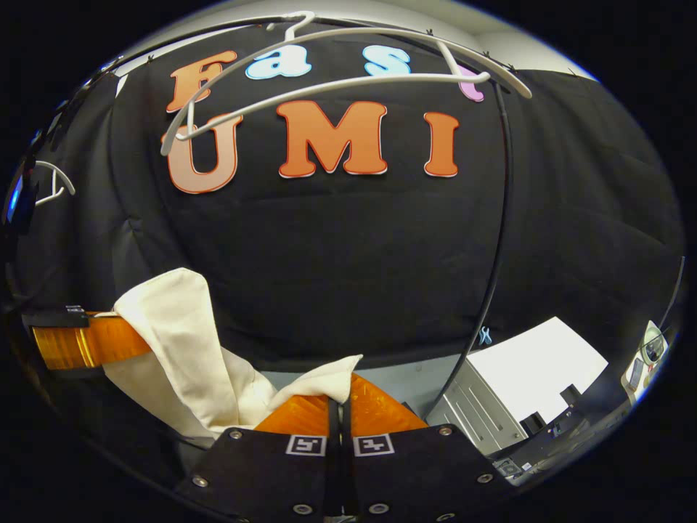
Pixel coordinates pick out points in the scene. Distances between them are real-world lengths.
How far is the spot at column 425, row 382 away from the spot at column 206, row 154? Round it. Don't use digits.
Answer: Sixty-one inches.
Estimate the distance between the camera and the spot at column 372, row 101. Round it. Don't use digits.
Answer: Twenty-five inches.
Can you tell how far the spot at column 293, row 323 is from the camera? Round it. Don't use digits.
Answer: Forty inches.
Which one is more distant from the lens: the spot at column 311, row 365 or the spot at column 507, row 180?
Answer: The spot at column 311, row 365.
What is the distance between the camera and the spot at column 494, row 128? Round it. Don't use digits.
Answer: Twenty-nine inches.
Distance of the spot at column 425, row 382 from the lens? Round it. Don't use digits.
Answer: Forty-two inches.
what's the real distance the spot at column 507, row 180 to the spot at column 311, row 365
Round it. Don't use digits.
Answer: Fifty inches.
